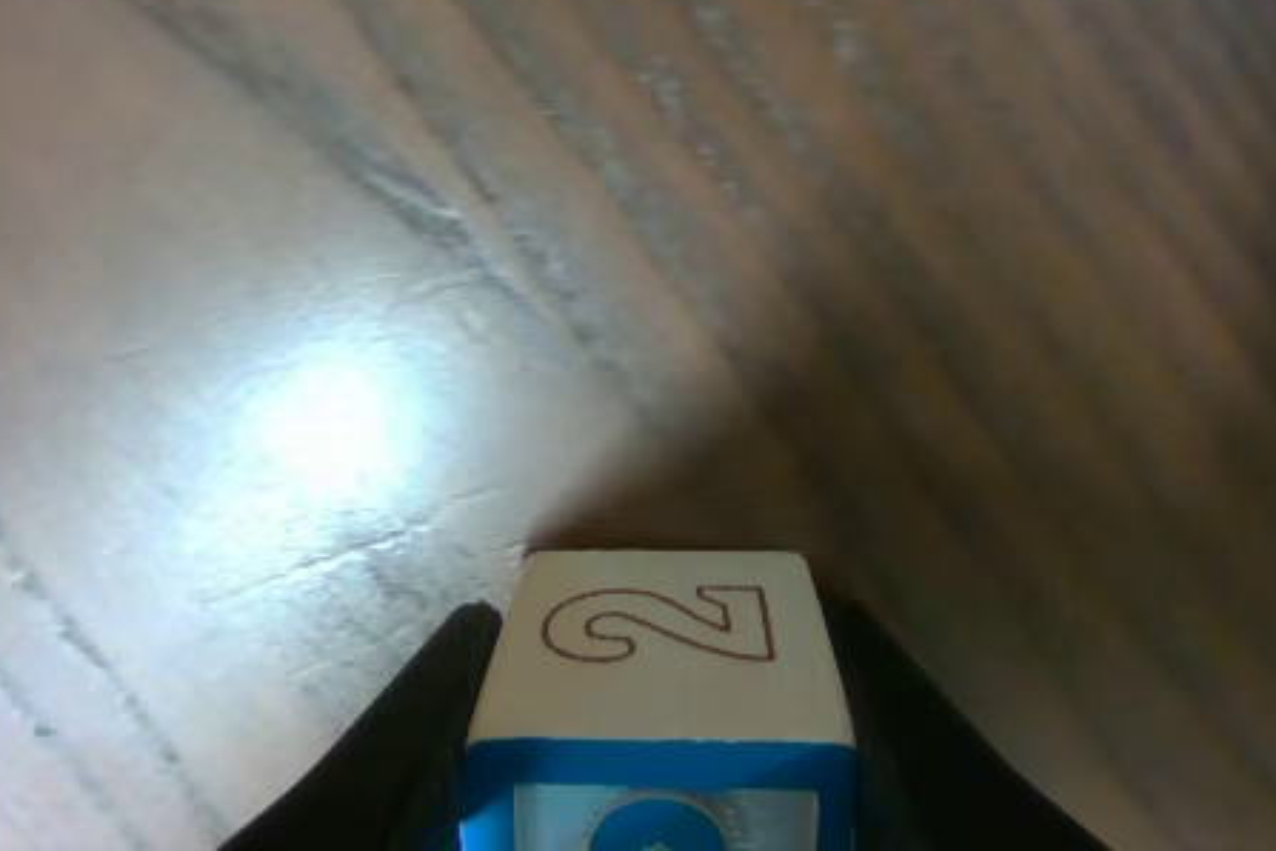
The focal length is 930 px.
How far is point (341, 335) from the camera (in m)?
0.098
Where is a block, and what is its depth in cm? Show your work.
Location: (660, 735)
Edges: (480, 701), (843, 701)
Span in the image = 843 - 480 = 363 px
Real span ≈ 2.9 cm
Distance = focal length · real span / span in the image = 930 · 2.9 / 363 = 7.4 cm
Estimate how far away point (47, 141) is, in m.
0.098
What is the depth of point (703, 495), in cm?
9.6
